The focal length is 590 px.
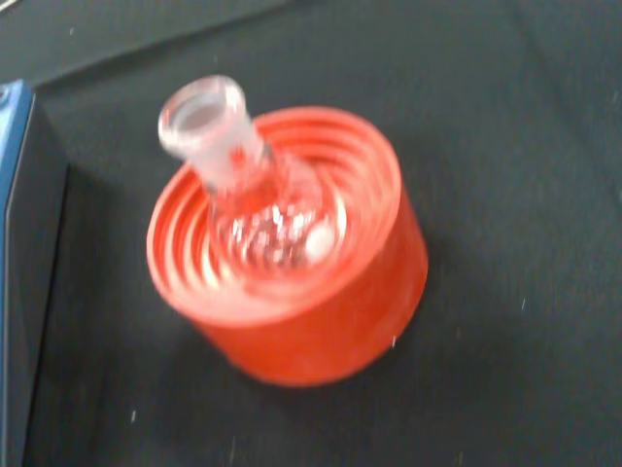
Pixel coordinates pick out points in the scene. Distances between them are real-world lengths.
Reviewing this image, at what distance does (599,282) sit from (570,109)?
8.5 centimetres

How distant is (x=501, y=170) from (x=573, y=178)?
28 mm

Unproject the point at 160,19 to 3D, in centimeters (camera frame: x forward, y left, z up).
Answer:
(40.9, 10.4, 14.7)

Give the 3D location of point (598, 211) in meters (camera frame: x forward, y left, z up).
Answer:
(0.220, -0.105, 0.008)

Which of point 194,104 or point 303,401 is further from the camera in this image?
point 303,401

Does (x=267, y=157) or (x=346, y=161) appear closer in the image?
(x=267, y=157)

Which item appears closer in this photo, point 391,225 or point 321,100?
point 391,225

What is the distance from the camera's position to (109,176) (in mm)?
325

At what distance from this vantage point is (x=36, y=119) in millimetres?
305

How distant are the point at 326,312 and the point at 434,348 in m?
0.05

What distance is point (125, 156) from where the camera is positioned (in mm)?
331

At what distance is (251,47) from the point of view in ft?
1.17

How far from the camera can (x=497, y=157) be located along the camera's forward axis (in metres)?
0.25

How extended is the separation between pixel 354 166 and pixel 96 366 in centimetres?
13.7

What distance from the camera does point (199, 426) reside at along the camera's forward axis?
219 mm

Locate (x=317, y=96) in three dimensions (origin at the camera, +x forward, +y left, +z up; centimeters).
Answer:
(31.0, -0.2, 7.2)

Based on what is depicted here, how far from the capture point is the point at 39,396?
0.25 meters

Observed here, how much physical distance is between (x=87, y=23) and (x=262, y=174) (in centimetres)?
32.2

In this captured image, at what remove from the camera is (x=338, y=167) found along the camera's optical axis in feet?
0.71

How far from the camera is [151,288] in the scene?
0.876 feet

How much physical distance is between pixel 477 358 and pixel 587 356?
3.4 centimetres

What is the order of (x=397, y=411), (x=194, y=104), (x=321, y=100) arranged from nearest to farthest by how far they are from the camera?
(x=194, y=104)
(x=397, y=411)
(x=321, y=100)

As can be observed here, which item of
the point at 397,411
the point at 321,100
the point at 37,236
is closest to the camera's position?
the point at 397,411
